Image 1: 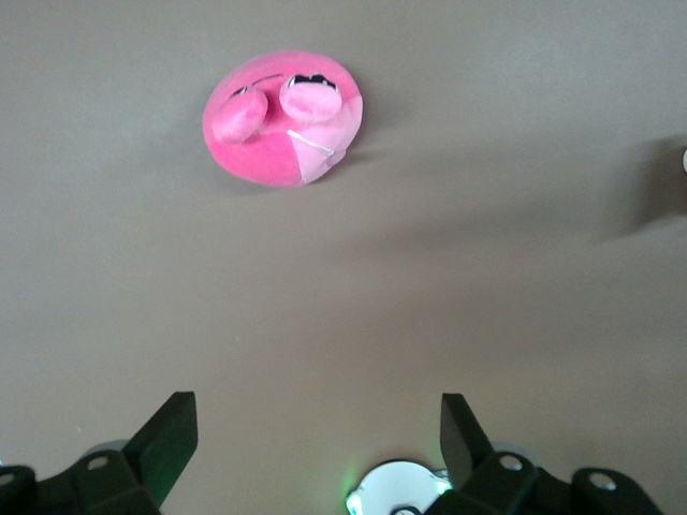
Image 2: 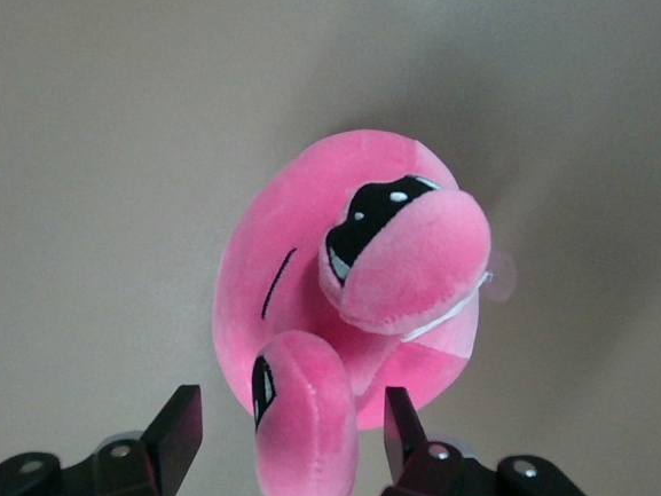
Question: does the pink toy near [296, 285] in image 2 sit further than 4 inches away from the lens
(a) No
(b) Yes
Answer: (b)

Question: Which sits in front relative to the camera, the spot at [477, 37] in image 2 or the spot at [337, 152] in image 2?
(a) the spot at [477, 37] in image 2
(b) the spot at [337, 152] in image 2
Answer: (b)

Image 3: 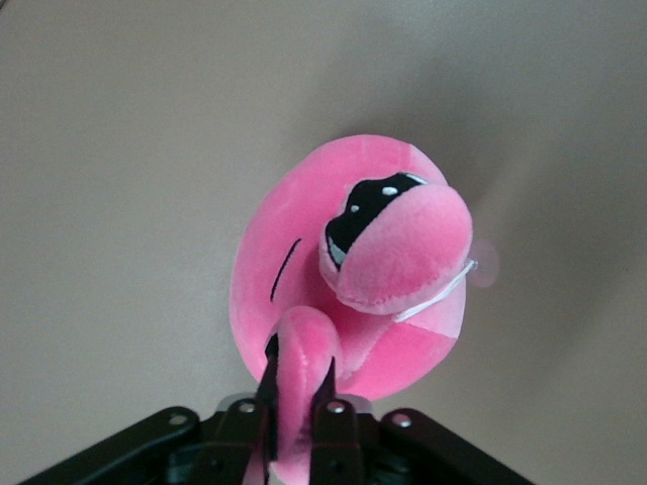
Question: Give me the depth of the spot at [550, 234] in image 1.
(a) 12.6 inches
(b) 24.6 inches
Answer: (b)

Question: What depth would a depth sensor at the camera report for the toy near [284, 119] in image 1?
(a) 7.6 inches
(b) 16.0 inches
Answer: (b)

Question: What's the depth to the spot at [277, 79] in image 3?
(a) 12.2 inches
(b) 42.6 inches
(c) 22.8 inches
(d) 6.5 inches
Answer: (a)

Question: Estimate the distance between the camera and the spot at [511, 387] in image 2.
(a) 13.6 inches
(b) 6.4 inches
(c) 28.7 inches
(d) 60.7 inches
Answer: (a)

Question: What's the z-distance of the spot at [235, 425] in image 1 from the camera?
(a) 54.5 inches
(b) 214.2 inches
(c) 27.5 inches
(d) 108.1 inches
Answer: (c)

